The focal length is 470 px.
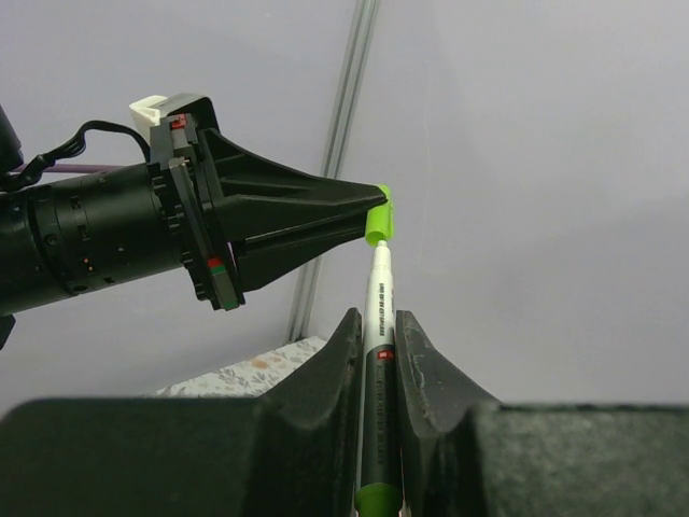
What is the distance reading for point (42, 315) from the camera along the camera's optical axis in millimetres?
616

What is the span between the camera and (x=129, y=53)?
0.586m

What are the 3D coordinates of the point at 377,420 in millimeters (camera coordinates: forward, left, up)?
(109, -8, -38)

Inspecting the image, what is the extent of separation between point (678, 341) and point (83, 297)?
83.2 cm

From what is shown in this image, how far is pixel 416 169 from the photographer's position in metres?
0.847

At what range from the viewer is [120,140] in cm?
61.1

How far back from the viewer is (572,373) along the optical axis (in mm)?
717

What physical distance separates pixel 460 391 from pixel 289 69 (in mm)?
793

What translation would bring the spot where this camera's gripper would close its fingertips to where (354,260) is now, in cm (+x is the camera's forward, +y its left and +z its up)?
(79.7, -1.1, 1.7)

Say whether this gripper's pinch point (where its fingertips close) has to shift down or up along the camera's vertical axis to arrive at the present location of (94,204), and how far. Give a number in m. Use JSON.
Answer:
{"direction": "up", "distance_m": 0.045}

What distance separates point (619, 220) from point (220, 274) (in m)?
0.639

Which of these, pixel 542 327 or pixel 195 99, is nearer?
pixel 195 99

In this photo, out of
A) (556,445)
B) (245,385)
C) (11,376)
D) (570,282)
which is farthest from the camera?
(245,385)

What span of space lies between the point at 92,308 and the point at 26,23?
0.352m

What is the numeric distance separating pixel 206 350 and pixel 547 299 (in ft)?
1.963

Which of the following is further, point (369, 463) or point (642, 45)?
point (642, 45)

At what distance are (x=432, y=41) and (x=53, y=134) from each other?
23.45 inches

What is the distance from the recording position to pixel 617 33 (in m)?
0.637

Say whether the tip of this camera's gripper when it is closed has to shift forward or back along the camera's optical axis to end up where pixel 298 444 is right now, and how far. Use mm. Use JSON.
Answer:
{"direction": "back", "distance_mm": 104}

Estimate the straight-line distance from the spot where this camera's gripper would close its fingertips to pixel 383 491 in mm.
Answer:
60

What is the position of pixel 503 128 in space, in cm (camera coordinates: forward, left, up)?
(74.6, -26.1, 21.3)

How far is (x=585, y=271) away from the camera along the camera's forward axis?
0.692m

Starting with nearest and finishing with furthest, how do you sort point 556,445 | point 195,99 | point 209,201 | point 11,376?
point 556,445 → point 209,201 → point 195,99 → point 11,376

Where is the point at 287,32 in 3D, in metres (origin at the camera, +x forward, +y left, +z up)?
(0.767, 0.090, 0.367)

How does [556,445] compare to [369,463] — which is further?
[369,463]

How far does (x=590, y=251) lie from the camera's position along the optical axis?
2.244 feet

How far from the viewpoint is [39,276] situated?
22.2cm
